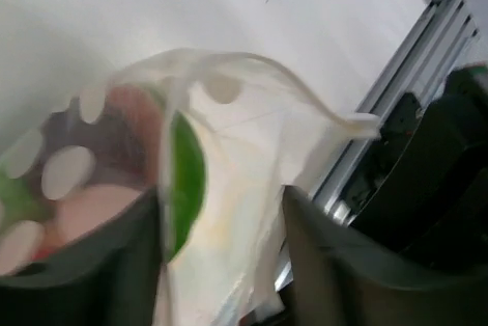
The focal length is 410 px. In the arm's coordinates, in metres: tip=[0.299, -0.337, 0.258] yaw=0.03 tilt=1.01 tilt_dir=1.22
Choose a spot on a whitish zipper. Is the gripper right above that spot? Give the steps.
Whitish zipper: pixel (309, 99)
Going straight down, the gripper lands at: (88, 168)
Gap right in the picture: about 0.245 m
Gap up in the picture: about 0.081 m
Picture right, in the arm's axes = (cos(yaw), sin(yaw)) = (cos(0.03), sin(0.03)) = (1.000, 0.030)
Picture up, in the arm's axes = (-sin(yaw), cos(yaw)) = (-0.030, 1.000)
Move = gap right * picture right + gap up * picture up = 0.245 * (1.000, 0.030) + 0.081 * (-0.030, 1.000) = (0.243, 0.088) m
Target = tip + move = (0.299, -0.337) + (0.243, 0.088) = (0.542, -0.249) m
Distance to move = sqrt(0.243^2 + 0.088^2) = 0.258 m
Lined up (within 0.02 m)? 0.258 >= 0.02, so no
